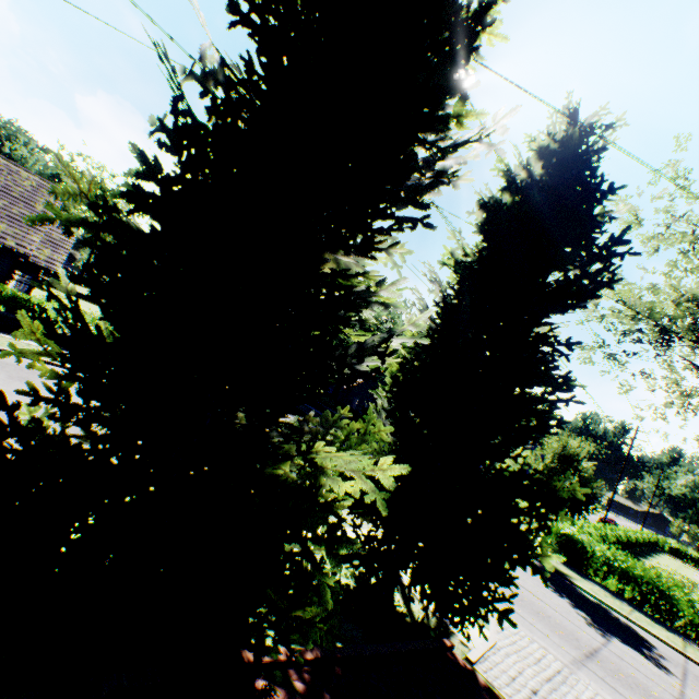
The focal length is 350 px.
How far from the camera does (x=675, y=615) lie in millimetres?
16203

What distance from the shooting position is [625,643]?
1173 cm

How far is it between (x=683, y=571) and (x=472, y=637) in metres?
51.1

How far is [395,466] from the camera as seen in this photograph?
4137 millimetres

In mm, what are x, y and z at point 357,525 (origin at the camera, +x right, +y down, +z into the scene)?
(179, 3846, 7621)

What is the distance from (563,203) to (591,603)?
52.8 feet

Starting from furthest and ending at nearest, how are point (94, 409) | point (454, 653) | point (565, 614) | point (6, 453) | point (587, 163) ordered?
point (565, 614), point (587, 163), point (454, 653), point (94, 409), point (6, 453)

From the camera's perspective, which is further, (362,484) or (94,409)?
(94,409)

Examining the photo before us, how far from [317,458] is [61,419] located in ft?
10.3

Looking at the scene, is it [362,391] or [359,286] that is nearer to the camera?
[359,286]

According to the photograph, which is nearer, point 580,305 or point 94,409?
point 94,409

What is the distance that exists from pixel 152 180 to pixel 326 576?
4034mm

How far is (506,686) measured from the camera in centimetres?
693

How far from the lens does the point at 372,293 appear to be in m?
3.59

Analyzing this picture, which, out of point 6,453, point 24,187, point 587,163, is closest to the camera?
point 6,453

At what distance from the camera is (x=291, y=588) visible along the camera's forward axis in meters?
3.79

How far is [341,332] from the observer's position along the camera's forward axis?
3.55 m

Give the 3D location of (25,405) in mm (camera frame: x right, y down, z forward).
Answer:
(-4343, 754, 4688)

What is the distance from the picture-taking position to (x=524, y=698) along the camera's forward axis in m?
6.81

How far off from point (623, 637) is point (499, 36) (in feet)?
58.5

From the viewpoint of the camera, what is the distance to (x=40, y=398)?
4199 mm

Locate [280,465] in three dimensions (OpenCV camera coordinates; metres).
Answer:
(-0.87, 1.45, 4.37)

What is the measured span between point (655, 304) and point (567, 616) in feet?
54.5
